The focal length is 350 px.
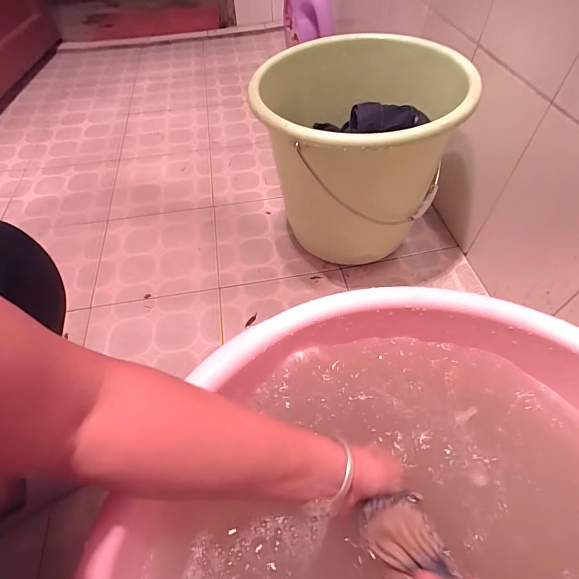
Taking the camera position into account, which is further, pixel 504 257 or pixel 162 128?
pixel 162 128

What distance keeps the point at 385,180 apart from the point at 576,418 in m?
0.36

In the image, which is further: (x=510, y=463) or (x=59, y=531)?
(x=59, y=531)

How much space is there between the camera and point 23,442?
204mm

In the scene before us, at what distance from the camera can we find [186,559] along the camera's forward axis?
308mm

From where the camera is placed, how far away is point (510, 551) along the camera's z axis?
32.1 cm

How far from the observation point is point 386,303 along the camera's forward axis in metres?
0.40

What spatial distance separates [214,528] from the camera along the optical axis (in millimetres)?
320

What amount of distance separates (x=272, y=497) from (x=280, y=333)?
0.15 metres

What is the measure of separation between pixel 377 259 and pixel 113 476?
1.859 ft

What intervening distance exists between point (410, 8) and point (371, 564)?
1639 millimetres

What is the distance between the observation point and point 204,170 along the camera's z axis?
909 mm

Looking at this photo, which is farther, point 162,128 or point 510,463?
point 162,128

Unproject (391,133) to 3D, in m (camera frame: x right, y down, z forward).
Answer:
(0.125, -0.192, 0.431)

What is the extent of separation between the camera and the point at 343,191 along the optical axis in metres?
0.53

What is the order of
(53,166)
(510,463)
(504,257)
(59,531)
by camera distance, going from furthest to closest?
(53,166) → (504,257) → (59,531) → (510,463)

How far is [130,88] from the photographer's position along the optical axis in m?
1.19

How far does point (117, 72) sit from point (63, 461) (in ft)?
4.64

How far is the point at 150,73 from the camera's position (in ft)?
4.07

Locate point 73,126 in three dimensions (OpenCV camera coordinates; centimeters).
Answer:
(-64.2, -48.5, 104.0)

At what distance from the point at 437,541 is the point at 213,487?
0.635 feet

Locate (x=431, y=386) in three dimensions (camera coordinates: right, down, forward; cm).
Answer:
(16.4, 11.3, 40.4)

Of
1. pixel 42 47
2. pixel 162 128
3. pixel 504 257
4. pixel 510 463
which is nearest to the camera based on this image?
pixel 510 463
